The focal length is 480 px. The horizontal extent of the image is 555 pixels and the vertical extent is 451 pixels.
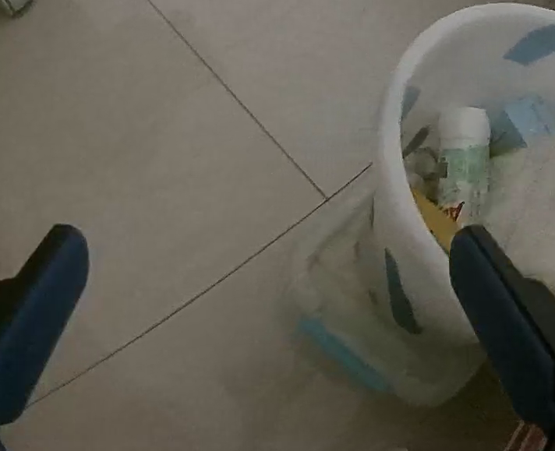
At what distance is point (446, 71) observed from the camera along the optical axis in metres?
0.254

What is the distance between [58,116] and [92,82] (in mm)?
62

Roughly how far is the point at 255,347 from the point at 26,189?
31.2cm

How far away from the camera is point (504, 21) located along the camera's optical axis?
9.08 inches

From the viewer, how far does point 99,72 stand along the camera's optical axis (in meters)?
0.555

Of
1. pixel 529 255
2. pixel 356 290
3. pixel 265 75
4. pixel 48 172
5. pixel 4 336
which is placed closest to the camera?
pixel 4 336

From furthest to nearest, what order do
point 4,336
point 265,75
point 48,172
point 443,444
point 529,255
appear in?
point 265,75 > point 48,172 > point 443,444 > point 529,255 > point 4,336

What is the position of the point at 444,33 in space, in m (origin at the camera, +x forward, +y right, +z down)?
(0.218, 0.086, -0.093)

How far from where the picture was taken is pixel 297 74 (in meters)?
0.561

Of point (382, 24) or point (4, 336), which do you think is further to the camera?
point (382, 24)

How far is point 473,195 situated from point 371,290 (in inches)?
4.19

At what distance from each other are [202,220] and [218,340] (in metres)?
0.128

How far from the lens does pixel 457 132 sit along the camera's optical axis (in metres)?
0.288

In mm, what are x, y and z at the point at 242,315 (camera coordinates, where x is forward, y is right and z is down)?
(474, -34, 91)

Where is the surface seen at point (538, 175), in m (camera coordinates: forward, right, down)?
(0.243, 0.147, -0.021)

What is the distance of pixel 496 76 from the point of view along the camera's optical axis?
269mm

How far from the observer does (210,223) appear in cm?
50.3

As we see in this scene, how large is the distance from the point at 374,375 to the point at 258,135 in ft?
0.996

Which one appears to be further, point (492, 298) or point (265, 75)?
point (265, 75)

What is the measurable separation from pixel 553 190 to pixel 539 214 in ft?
0.059

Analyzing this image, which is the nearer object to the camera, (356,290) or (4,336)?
(4,336)

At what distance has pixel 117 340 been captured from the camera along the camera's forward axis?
0.463m

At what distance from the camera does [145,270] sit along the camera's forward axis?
486 mm
